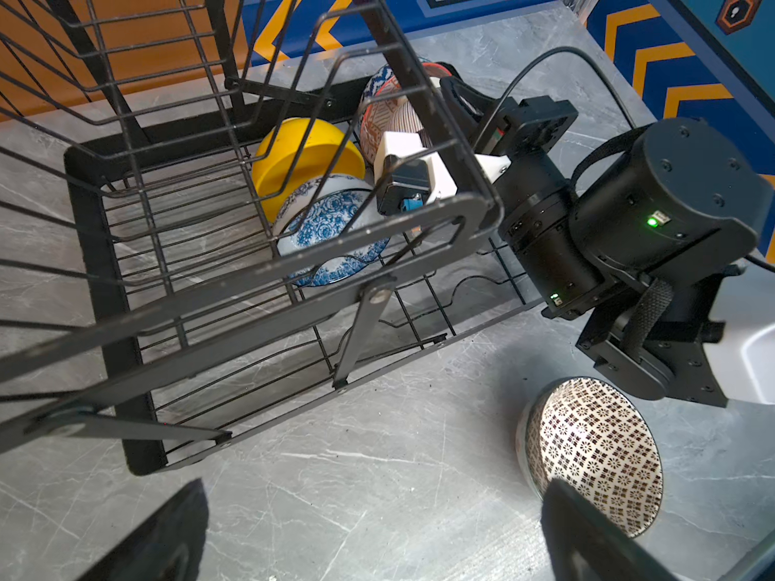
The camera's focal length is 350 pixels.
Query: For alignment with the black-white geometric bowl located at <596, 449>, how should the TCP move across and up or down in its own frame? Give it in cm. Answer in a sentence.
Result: In the gripper frame, pointing the fingers straight at the black-white geometric bowl located at <596, 449> calls for a shift of 21.2 cm to the right and 17.9 cm down.
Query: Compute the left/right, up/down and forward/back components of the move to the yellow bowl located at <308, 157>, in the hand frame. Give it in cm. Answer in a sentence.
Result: 5.6 cm to the left, 5.8 cm up and 25.5 cm forward to get there.
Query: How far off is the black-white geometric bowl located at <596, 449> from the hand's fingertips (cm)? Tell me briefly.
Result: 32.7 cm.
